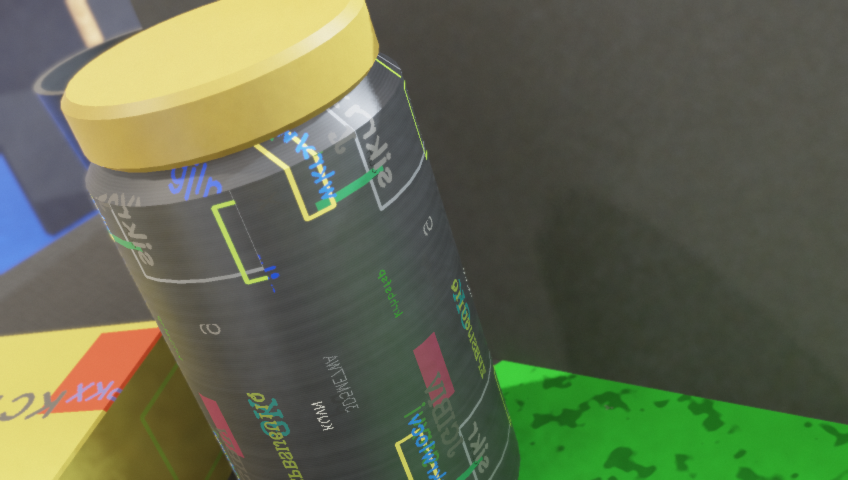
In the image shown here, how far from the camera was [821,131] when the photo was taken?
8.22 inches

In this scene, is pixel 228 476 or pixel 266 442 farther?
pixel 228 476

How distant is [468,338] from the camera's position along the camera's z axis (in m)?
0.233

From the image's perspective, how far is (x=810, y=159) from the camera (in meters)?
0.214

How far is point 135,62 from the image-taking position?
0.208 metres

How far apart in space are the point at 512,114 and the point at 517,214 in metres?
0.033

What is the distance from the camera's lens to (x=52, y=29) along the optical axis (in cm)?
222.2

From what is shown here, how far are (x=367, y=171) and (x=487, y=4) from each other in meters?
0.067

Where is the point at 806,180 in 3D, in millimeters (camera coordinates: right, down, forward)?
(87, -14, 218)

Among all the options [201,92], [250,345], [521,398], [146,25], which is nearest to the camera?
[201,92]

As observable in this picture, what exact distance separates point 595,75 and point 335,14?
0.071m

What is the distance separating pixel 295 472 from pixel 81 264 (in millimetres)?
294

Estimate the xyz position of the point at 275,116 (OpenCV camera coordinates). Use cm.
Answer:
(-2.9, -2.4, 18.4)

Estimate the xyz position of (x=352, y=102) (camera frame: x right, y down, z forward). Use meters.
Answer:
(-0.015, -0.028, 0.196)

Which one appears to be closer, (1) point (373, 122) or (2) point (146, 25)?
(1) point (373, 122)

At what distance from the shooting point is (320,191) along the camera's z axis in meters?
0.191

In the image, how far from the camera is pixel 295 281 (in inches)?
7.72

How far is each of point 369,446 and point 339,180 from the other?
2.57 inches

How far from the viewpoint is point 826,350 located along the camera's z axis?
0.241 m

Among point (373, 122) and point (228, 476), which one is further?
point (228, 476)

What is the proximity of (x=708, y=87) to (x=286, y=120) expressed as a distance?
9.8 cm

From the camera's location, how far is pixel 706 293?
0.827 feet

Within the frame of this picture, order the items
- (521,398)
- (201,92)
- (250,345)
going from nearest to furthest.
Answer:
(201,92) → (250,345) → (521,398)
